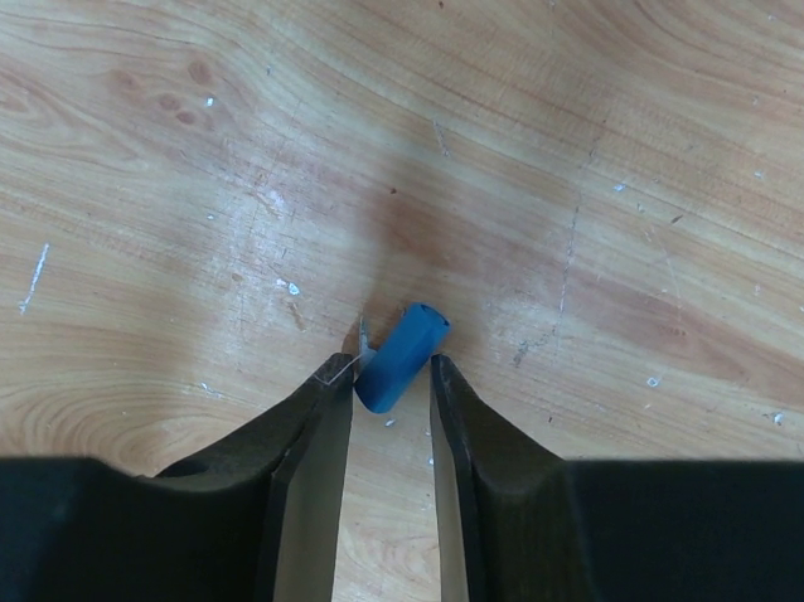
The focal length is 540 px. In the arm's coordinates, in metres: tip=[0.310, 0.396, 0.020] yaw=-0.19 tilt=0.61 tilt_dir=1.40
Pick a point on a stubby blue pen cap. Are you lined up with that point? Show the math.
Stubby blue pen cap: at (402, 358)
Where the gripper would land if lowered straight down: (391, 370)
Gap right in the picture ≈ 0.003 m
Gap up in the picture ≈ 0.005 m
Picture right, in the arm's axes = (cos(yaw), sin(yaw)) = (cos(-0.19), sin(-0.19)) = (0.982, -0.189)
Picture up, in the arm's axes = (-sin(yaw), cos(yaw)) = (0.189, 0.982)
Move = gap right * picture right + gap up * picture up = 0.003 * (0.982, -0.189) + 0.005 * (0.189, 0.982) = (0.004, 0.004) m
Goal = tip + move = (0.310, 0.396) + (0.004, 0.004) = (0.314, 0.400) m
Length of the move = sqrt(0.004^2 + 0.004^2) = 0.006 m
Lined up (within 0.02 m)? 0.006 < 0.02, so yes
